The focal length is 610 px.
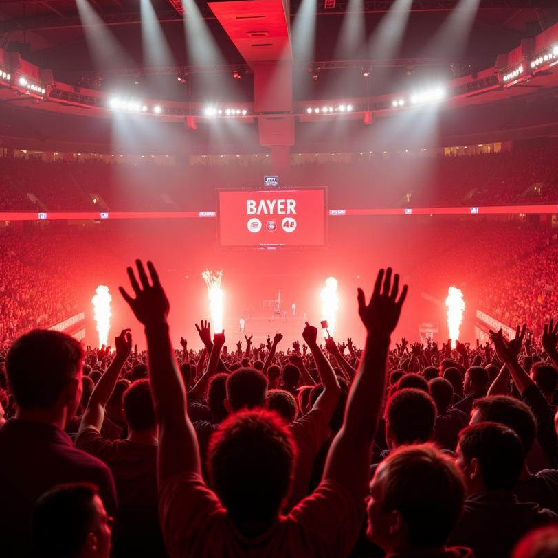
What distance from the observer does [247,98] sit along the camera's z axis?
37.9 metres

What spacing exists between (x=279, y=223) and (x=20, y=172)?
18932mm

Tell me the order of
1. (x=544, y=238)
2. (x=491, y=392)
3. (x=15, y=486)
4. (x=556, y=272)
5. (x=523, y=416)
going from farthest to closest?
(x=544, y=238)
(x=556, y=272)
(x=491, y=392)
(x=523, y=416)
(x=15, y=486)

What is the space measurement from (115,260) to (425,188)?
21.9 meters

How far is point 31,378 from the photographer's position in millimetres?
2642

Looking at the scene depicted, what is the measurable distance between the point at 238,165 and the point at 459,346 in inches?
1432

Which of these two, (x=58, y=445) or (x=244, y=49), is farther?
(x=244, y=49)

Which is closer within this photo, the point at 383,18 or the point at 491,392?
the point at 491,392

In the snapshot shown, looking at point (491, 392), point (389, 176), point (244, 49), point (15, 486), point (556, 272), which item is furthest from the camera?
point (389, 176)

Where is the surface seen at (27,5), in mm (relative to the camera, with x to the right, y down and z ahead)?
(-10543, -11462, 25421)

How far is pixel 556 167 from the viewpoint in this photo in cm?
3592

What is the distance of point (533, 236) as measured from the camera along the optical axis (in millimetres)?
36712

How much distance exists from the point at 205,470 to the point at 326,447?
0.94 m

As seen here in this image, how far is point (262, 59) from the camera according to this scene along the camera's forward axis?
83.2 ft

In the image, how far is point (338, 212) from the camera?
39137 millimetres

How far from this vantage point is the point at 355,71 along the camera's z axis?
3771cm

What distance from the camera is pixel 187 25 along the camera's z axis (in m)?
31.5

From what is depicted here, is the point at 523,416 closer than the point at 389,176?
Yes

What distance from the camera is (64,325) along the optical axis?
30.6 metres

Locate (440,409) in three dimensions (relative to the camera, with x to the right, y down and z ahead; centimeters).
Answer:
(155, 125, 593)

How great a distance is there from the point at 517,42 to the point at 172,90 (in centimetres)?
2053

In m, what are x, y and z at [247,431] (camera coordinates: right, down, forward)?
(-0.11, 0.53, 2.12)

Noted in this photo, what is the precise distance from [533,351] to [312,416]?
12148 mm
